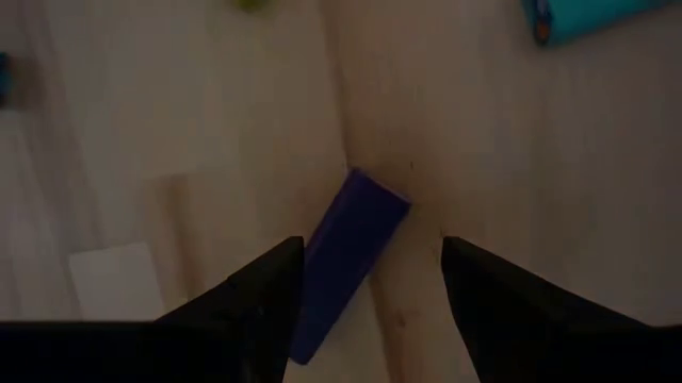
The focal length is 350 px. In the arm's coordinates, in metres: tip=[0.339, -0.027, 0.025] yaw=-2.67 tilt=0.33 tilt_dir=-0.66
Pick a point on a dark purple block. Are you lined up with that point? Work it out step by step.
Dark purple block: pixel (346, 255)
Going straight down, the gripper lands at: (378, 242)
Error right in the image: about -0.012 m
Error up in the image: about -0.005 m
Image right, in the arm's axes = (cos(yaw), sin(yaw)) = (cos(-2.67), sin(-2.67)) = (-0.891, -0.454)
Image up, in the arm's axes = (-sin(yaw), cos(yaw)) = (0.454, -0.891)
Move = error right * image right + error up * image up = -0.012 * (-0.891, -0.454) + (-0.005) * (0.454, -0.891) = (0.008, 0.010) m
Goal = tip + move = (0.339, -0.027) + (0.008, 0.010) = (0.347, -0.017) m
Length of the move = sqrt(0.008^2 + 0.010^2) = 0.013 m
Lined up (within 0.02 m)? 0.013 < 0.02, so yes
